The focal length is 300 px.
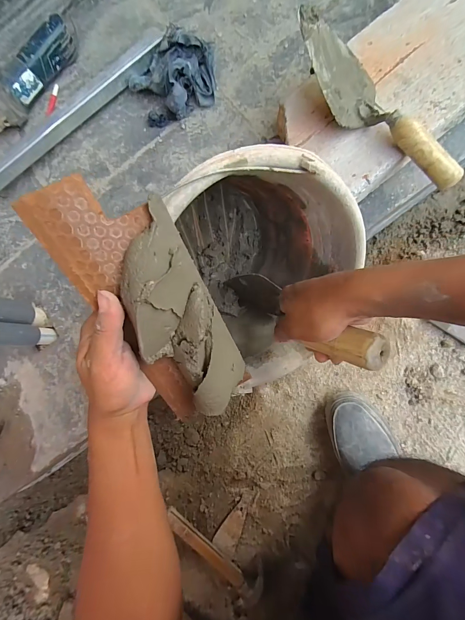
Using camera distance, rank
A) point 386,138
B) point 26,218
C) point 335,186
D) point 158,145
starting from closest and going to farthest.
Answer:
point 26,218 → point 335,186 → point 386,138 → point 158,145

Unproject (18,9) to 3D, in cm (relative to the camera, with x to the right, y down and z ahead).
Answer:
(-49.8, -69.8, 70.1)

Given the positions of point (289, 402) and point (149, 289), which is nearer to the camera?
point (149, 289)

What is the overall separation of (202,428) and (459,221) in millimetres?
669

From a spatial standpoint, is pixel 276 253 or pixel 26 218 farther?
pixel 276 253

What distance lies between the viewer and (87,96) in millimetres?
591

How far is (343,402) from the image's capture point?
535 mm

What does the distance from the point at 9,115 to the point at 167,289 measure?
687 mm

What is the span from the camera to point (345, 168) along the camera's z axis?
0.464m

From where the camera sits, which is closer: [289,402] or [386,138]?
[386,138]

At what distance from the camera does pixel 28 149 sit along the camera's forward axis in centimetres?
57.9

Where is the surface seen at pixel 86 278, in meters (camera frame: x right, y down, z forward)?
(-0.111, -0.024, 0.230)

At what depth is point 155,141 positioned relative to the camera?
613mm

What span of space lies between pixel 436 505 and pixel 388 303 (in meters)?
0.134

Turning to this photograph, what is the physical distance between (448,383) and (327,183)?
18.32 inches

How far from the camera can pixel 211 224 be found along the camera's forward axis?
47.8 cm

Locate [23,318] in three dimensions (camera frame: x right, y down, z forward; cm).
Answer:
(-38.2, 1.7, 55.0)

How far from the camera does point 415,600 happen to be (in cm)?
14.6

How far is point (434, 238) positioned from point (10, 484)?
3.167 feet

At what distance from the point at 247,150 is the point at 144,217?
113mm

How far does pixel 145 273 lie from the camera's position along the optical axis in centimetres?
21.8

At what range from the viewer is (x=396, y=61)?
47.3cm

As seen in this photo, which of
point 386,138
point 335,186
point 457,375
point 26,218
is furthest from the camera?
point 457,375
